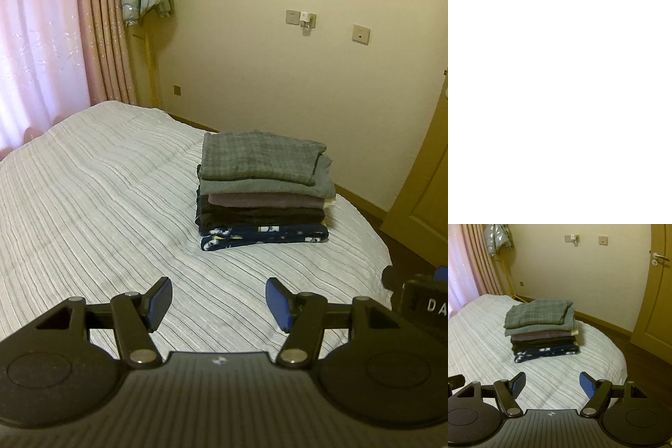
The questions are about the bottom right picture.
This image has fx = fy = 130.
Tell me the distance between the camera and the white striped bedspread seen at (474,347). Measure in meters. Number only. 0.63
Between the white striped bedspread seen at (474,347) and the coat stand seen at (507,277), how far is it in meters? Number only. 1.65
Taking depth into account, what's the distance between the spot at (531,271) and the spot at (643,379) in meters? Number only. 1.97
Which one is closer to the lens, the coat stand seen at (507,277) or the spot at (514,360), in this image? spot at (514,360)
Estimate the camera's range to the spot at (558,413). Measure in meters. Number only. 0.06
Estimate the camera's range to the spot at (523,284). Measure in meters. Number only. 1.98
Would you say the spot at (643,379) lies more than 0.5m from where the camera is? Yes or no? yes
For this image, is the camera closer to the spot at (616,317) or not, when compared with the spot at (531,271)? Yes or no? yes
